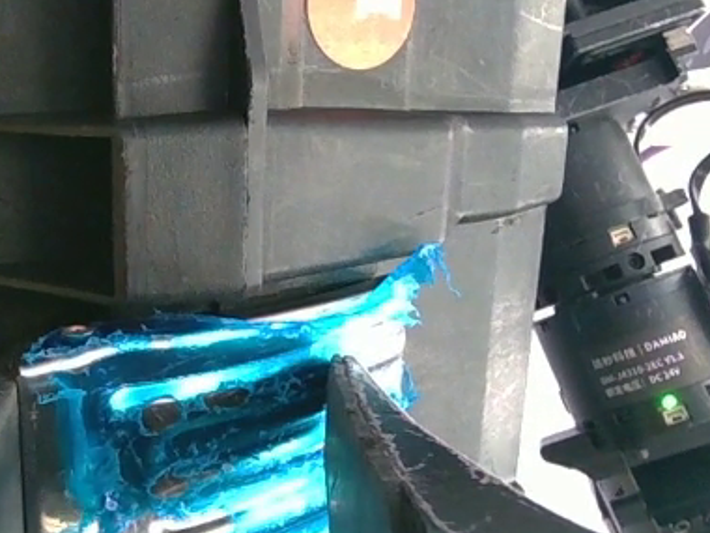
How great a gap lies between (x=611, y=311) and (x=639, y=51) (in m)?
0.089

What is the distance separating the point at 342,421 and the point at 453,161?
77mm

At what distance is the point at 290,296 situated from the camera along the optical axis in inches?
6.00

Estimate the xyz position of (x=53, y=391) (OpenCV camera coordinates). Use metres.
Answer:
(-0.049, 0.020, 0.125)

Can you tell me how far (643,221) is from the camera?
28.0 cm

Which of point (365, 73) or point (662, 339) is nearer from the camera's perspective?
point (365, 73)

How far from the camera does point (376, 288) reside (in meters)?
0.161

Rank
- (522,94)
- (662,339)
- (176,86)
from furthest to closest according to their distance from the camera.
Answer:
1. (662,339)
2. (522,94)
3. (176,86)

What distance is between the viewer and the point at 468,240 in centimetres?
18.5

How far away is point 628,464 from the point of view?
11.06 inches

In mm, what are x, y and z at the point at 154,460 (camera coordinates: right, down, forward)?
(-35, 33, 136)

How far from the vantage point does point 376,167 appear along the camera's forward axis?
15.9 centimetres

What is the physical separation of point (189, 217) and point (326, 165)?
3.1 centimetres

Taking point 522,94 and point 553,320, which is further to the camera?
point 553,320

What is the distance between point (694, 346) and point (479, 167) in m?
0.128

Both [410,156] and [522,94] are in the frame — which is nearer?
[410,156]

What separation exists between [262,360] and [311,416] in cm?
3.6

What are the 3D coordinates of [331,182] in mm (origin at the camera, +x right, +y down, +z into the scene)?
(-5, -16, 153)

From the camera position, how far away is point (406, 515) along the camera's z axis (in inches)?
3.25

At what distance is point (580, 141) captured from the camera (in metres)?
0.283

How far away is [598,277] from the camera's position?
10.98 inches

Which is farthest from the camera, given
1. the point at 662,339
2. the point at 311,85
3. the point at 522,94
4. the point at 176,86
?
the point at 662,339

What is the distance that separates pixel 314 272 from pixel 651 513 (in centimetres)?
17.8
